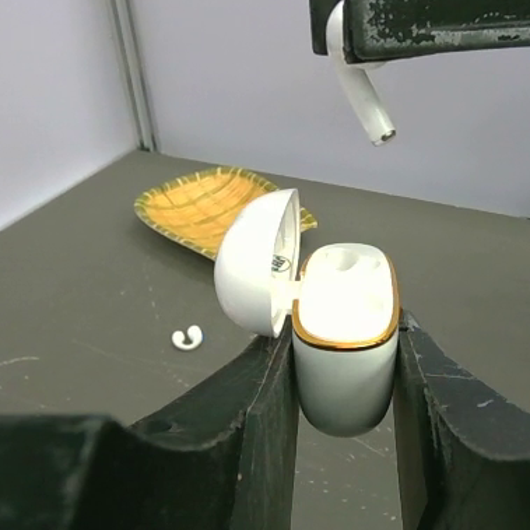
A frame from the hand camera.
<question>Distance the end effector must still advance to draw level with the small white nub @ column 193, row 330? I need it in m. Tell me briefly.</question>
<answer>About 0.197 metres along the axis.</answer>
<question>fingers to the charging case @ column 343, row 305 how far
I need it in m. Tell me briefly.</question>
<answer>Around 0.035 metres, I'd say.</answer>
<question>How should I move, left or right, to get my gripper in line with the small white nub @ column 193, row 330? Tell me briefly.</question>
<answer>The small white nub @ column 193, row 330? left.</answer>
